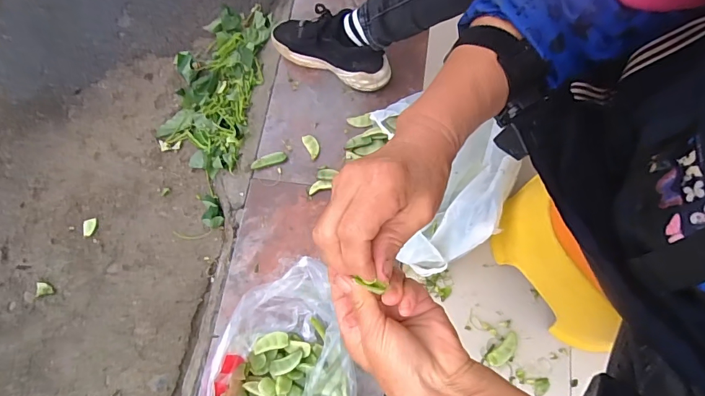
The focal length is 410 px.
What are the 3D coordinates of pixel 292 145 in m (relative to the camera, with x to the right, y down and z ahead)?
(-0.115, -0.102, 0.800)

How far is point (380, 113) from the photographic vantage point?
2.475 ft

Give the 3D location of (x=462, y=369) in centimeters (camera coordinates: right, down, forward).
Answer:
(7.4, 11.5, 27.8)

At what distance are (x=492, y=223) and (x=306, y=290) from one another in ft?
0.997

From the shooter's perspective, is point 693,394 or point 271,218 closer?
point 693,394

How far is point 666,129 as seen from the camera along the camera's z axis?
315 millimetres

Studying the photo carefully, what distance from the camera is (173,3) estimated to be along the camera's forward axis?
1045 millimetres

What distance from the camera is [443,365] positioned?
278mm

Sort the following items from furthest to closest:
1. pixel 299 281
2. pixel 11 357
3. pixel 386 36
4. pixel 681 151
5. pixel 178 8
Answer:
1. pixel 178 8
2. pixel 11 357
3. pixel 386 36
4. pixel 299 281
5. pixel 681 151

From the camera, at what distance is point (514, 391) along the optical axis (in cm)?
27.0

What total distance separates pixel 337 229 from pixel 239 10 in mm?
1002

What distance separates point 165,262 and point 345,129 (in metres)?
0.449

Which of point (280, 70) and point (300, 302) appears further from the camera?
point (280, 70)

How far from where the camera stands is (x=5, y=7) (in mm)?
1047

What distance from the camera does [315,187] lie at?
2.497 ft

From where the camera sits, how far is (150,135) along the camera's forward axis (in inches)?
36.30

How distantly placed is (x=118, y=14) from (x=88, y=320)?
0.732 meters

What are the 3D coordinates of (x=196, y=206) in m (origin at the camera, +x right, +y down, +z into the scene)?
(-0.327, 0.019, 0.869)

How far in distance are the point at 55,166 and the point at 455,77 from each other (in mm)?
935

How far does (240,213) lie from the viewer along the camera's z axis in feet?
2.585

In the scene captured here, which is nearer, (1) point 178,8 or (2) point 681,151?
(2) point 681,151

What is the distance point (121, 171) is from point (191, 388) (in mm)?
487

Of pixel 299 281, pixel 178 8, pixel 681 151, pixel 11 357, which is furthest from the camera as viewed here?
pixel 178 8
